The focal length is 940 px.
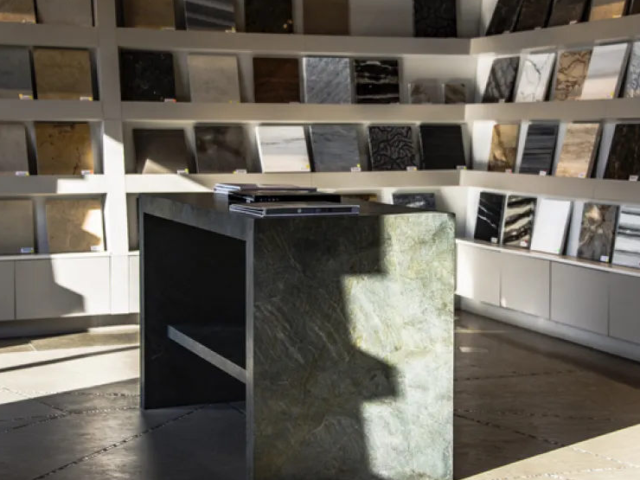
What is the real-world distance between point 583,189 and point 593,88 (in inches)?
26.9

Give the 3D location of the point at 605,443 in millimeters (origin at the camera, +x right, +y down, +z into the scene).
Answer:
(1266, 900, 4146)

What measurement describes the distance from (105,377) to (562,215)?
3256mm

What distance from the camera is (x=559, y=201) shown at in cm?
653

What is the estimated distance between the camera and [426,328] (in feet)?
11.4

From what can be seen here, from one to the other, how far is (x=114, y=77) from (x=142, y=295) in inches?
96.0

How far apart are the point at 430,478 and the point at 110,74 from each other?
4.04m

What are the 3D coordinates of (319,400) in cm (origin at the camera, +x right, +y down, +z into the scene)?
(0, 57, 337)

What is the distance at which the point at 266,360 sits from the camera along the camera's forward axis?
129 inches

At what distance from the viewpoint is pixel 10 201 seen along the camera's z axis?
651cm

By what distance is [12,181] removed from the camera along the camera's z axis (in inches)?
251

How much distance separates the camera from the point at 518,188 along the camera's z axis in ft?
22.1

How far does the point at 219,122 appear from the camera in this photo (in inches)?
272

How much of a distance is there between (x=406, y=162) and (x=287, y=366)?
420cm

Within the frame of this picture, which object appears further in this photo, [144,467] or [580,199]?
[580,199]

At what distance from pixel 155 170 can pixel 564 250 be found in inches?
115

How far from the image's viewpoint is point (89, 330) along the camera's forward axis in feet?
21.9

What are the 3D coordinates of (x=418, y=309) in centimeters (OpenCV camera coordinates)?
(36, 26, 347)

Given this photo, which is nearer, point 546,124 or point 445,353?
point 445,353

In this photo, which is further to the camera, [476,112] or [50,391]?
[476,112]

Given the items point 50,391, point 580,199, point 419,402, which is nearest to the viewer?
point 419,402

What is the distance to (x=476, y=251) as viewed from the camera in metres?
7.10

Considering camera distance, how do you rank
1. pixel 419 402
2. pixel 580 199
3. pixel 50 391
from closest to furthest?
pixel 419 402, pixel 50 391, pixel 580 199
